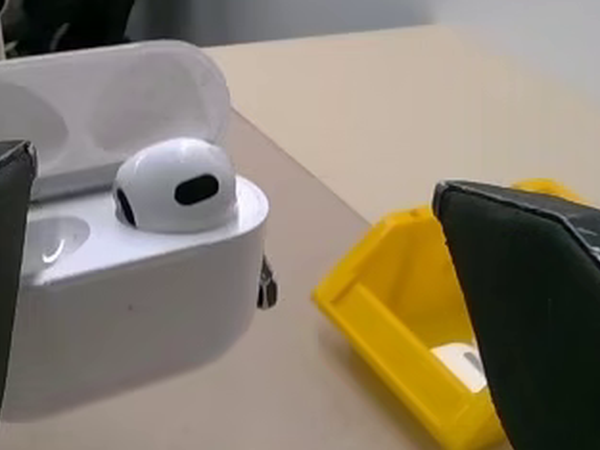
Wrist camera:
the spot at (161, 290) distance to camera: 12.3 centimeters.
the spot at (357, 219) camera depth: 54.5 centimeters.
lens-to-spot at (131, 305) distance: 12.1 centimeters.
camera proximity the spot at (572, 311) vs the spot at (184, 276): The spot at (572, 311).
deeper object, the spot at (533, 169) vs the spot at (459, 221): The spot at (533, 169).
